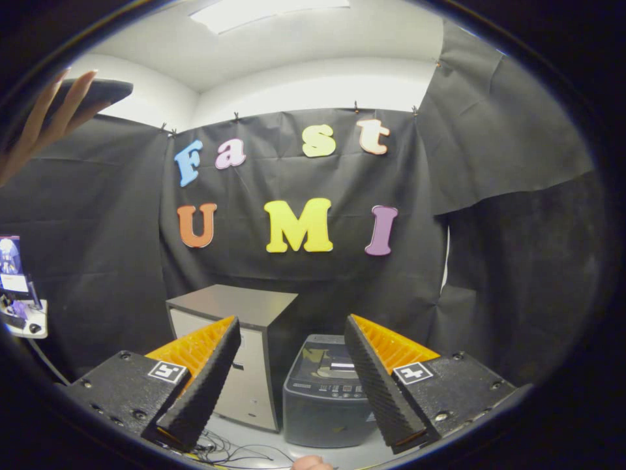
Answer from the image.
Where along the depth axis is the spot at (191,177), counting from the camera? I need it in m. 1.157 m
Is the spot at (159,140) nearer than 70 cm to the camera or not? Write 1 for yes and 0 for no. 0
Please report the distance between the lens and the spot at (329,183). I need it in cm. 107.3 cm
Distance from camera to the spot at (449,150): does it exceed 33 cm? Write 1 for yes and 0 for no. 1
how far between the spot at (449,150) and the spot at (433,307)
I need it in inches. 35.0 in
